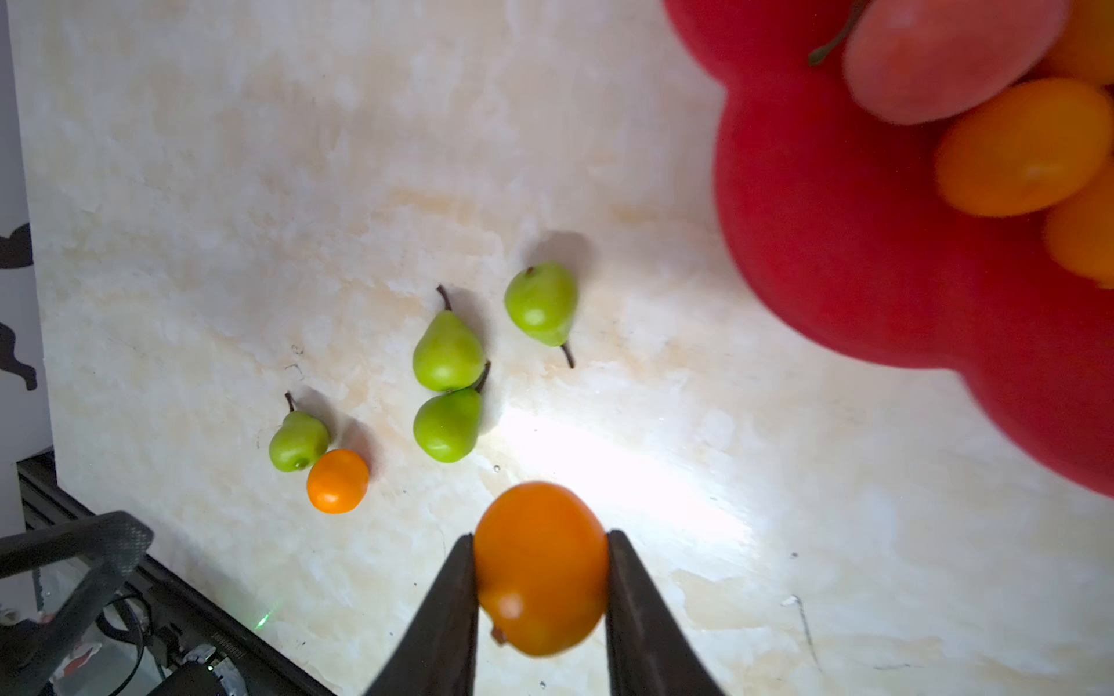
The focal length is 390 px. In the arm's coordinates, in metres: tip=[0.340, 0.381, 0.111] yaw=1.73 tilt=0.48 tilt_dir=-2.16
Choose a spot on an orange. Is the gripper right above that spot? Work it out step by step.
Orange: pixel (539, 542)
Spot straight below the gripper: (540, 555)
Offset right in the image ≈ 0.005 m
Offset up in the image ≈ 0.011 m
Image right, in the arm's axes = (cos(yaw), sin(yaw)) = (cos(1.73), sin(1.73)) = (-0.159, 0.987)
Image up, in the arm's axes = (-sin(yaw), cos(yaw)) = (-0.987, -0.159)
Move = offset right · image right + offset up · image up = 0.005 · (-0.159, 0.987) + 0.011 · (-0.987, -0.159) = (-0.012, 0.003) m
Goal = tip + move = (0.340, 0.381) + (-0.012, 0.003) = (0.328, 0.384) m
Distance to move = √((-0.012)² + 0.003²) = 0.012 m
Lined up (within 0.02 m)? 0.012 < 0.02, so yes
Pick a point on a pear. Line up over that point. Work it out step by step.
Pear: pixel (447, 351)
Spot straight below the gripper: (540, 555)
Offset right in the image ≈ -0.069 m
Offset up in the image ≈ 0.029 m
Image right, in the arm's axes = (cos(yaw), sin(yaw)) = (cos(1.73), sin(1.73)) = (-0.159, 0.987)
Image up, in the arm's axes = (-sin(yaw), cos(yaw)) = (-0.987, -0.159)
Move = offset right · image right + offset up · image up = -0.069 · (-0.159, 0.987) + 0.029 · (-0.987, -0.159) = (-0.018, -0.073) m
Goal = tip + move = (0.340, 0.381) + (-0.018, -0.073) = (0.322, 0.308) m
Distance to move = √((-0.018)² + (-0.073)²) = 0.075 m
Lined up before the move (within 0.02 m)? 0.075 ≥ 0.02, so no
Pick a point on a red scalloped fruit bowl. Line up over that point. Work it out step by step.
Red scalloped fruit bowl: pixel (911, 283)
Spot straight below the gripper: (540, 555)
Offset right in the image ≈ 0.091 m
Offset up in the image ≈ 0.059 m
Image right, in the arm's axes = (cos(yaw), sin(yaw)) = (cos(1.73), sin(1.73)) = (-0.159, 0.987)
Image up, in the arm's axes = (-sin(yaw), cos(yaw)) = (-0.987, -0.159)
Move = offset right · image right + offset up · image up = 0.091 · (-0.159, 0.987) + 0.059 · (-0.987, -0.159) = (-0.073, 0.080) m
Goal = tip + move = (0.340, 0.381) + (-0.073, 0.080) = (0.267, 0.461) m
Distance to move = √((-0.073)² + 0.080²) = 0.108 m
Lined up before the move (within 0.02 m)? 0.108 ≥ 0.02, so no
